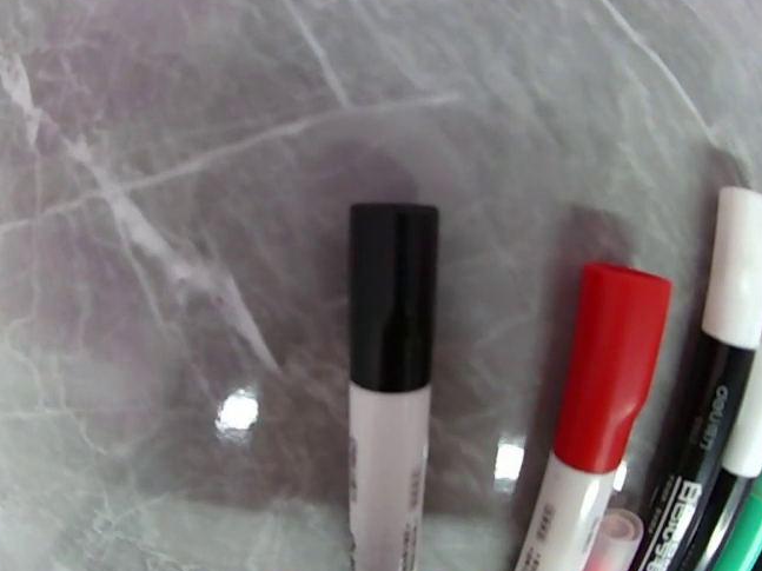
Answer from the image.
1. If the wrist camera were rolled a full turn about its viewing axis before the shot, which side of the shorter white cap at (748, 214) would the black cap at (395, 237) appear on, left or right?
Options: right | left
left
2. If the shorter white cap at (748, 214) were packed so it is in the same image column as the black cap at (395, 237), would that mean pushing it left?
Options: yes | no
yes
